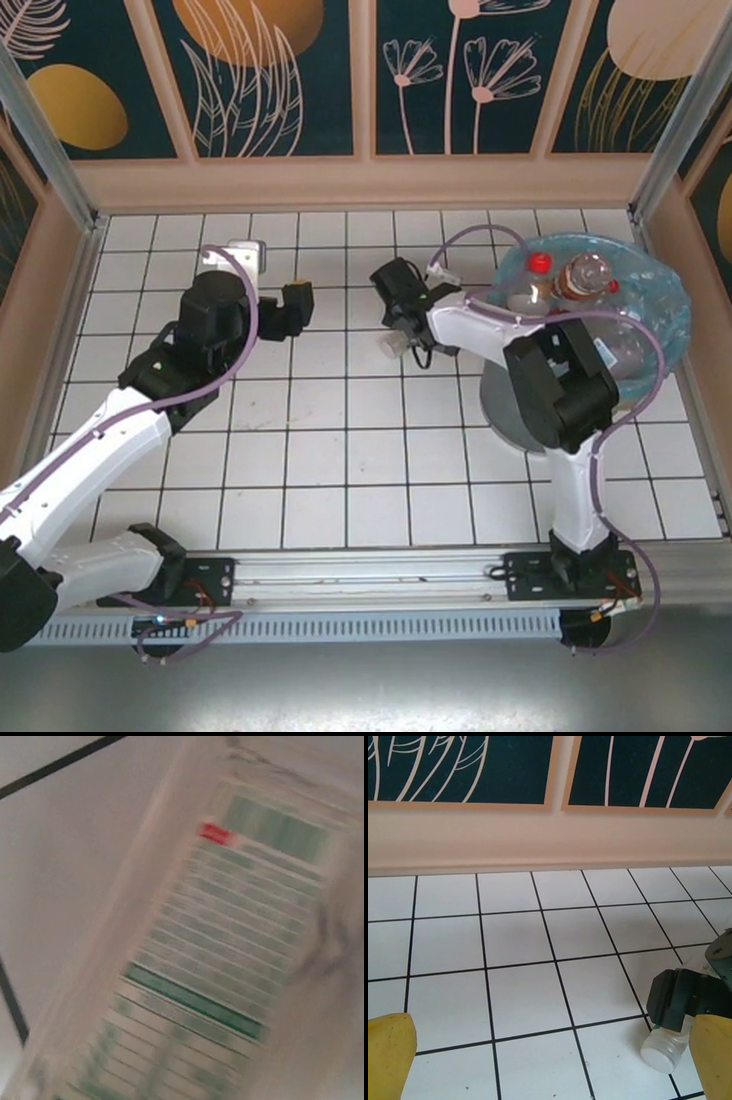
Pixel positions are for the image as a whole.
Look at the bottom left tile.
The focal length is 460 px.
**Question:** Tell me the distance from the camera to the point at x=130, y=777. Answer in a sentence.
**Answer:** From where the picture was taken, the point at x=130, y=777 is about 15.4 cm away.

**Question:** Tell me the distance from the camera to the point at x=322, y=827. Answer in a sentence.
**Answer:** From where the picture was taken, the point at x=322, y=827 is about 14.2 cm away.

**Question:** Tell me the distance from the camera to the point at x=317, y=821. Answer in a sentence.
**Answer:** From where the picture was taken, the point at x=317, y=821 is about 14.3 cm away.

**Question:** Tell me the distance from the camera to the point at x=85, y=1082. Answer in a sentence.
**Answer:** From where the picture was taken, the point at x=85, y=1082 is about 13.5 cm away.

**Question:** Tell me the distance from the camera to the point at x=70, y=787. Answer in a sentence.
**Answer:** From where the picture was taken, the point at x=70, y=787 is about 15.6 cm away.

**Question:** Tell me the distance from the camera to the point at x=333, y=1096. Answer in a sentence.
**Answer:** From where the picture was taken, the point at x=333, y=1096 is about 12.6 cm away.

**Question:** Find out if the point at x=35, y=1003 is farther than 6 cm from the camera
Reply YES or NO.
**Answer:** YES.

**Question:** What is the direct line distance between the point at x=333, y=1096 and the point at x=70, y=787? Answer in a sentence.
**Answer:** From the point at x=333, y=1096 to the point at x=70, y=787 it is 12.8 cm.

